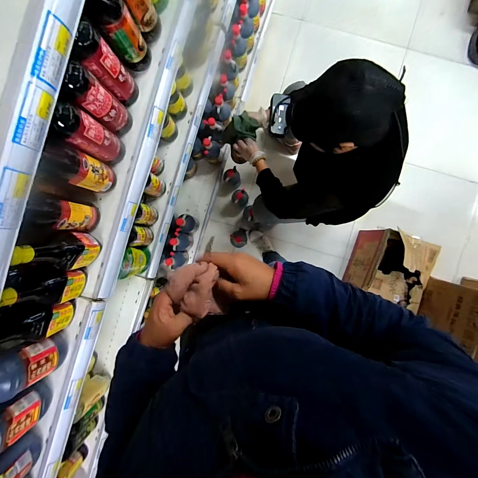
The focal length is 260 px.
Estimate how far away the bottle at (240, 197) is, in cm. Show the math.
Endpoints: (240, 189), (240, 208)
Real size ≈ 10.2 cm
Apparent size = 208 − 189 = 19 px
Distance from the camera = focal length × real size / apparent size = 260 × 10.2 / 19 = 139.6 cm
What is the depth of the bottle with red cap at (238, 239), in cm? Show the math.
Endpoints: (239, 228), (239, 248)
Real size ≈ 10.3 cm
Apparent size = 248 − 228 = 20 px
Distance from the camera = focal length × real size / apparent size = 260 × 10.3 / 20 = 133.9 cm
